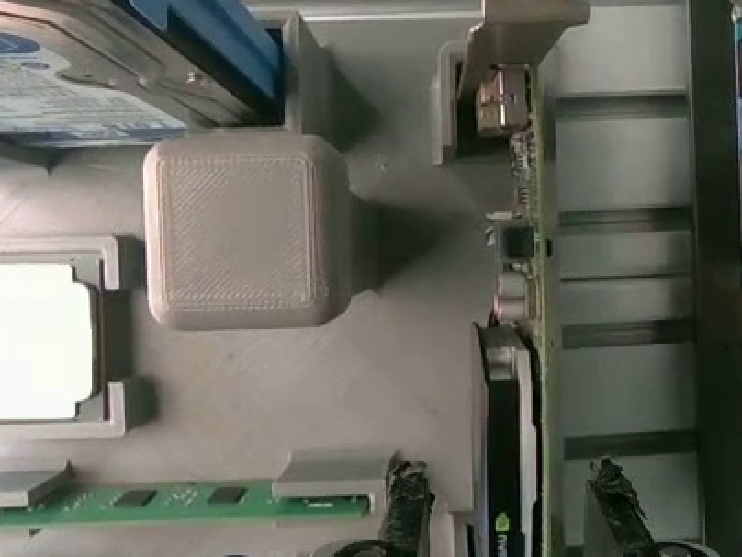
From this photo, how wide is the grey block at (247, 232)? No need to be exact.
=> Around 3 centimetres across.
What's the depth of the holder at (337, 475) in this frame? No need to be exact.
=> Estimated at 23 centimetres.
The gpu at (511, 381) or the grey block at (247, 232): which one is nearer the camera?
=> The grey block, I think.
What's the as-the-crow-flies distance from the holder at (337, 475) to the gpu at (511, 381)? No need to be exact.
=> 9 centimetres
